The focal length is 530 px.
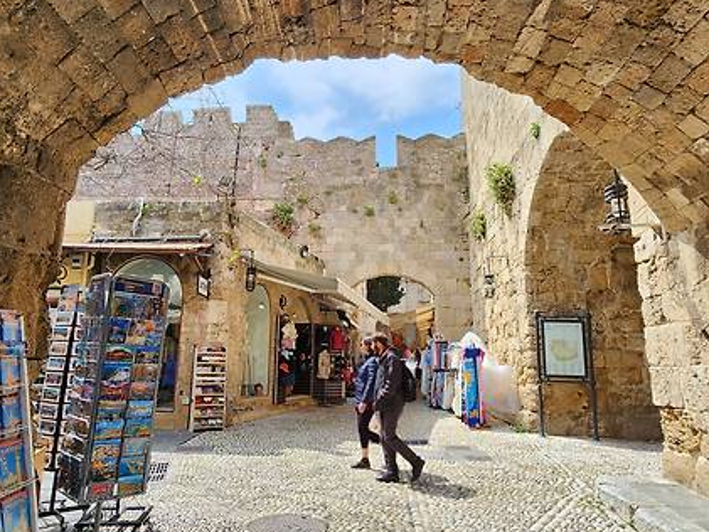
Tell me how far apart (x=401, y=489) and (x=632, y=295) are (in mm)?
5285

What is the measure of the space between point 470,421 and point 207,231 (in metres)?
5.39

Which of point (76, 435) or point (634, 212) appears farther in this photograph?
point (634, 212)

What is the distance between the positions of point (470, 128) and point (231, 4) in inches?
448

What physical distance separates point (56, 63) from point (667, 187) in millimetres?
4197

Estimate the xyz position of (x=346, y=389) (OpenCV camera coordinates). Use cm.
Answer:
(-23, 332, 1445)

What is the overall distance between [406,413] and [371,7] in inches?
379

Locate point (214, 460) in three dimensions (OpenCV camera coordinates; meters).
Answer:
(-1.63, 2.26, 6.26)

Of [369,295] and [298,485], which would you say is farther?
[369,295]

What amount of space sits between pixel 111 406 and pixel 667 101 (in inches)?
155

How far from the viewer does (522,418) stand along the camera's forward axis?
28.3 ft

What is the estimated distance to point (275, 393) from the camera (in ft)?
35.8

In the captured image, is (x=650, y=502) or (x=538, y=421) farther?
(x=538, y=421)

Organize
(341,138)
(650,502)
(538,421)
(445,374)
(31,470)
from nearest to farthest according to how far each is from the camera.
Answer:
(31,470)
(650,502)
(538,421)
(445,374)
(341,138)

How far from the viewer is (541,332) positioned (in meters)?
8.09

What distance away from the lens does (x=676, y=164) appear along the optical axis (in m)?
3.78

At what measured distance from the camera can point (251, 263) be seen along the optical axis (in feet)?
30.1

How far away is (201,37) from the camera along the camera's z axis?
2.74 meters

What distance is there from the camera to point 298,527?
13.1 feet

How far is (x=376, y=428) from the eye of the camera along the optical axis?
9119 mm

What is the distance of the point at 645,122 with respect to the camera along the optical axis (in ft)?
11.4

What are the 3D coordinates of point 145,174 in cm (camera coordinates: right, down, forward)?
(-586, -258, 1482)

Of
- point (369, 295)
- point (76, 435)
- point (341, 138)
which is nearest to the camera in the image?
point (76, 435)
